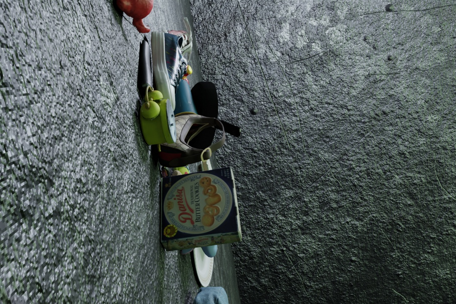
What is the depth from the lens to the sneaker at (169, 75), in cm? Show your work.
Edge pixels: (168, 33), (173, 109)
Actual size parallel to the image plane: about 16.4 cm
Size in pixels = sqrt((173 - 168)^2 + (109 - 33)^2) = 76 px
Focal length: about 390 px
Depth = focal length * actual size / size in pixels = 390 * 16.4 / 76 = 84.2 cm
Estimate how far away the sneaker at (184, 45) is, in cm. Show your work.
Edge pixels: (165, 31), (189, 61)
Actual size parallel to the image plane: about 10.7 cm
Size in pixels = sqrt((189 - 165)^2 + (61 - 31)^2) = 38 px
Depth = focal length * actual size / size in pixels = 390 * 10.7 / 38 = 109.8 cm
